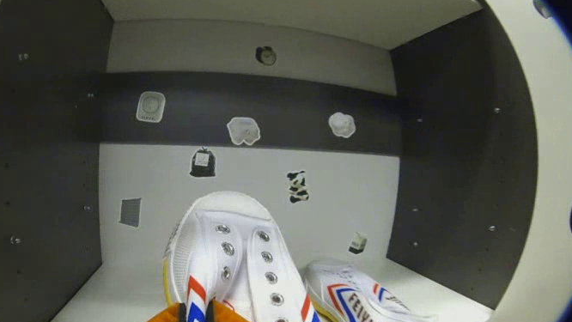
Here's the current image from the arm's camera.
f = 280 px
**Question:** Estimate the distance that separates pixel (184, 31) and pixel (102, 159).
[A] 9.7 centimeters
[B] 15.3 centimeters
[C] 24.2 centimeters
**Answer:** [C] 24.2 centimeters

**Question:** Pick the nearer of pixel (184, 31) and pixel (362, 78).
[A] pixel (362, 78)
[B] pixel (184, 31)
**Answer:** [B] pixel (184, 31)

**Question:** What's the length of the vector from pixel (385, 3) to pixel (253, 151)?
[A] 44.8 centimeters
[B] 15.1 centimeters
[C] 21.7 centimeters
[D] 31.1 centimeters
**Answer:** [D] 31.1 centimeters

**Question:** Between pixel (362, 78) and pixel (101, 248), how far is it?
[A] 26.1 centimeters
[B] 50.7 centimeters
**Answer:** [B] 50.7 centimeters

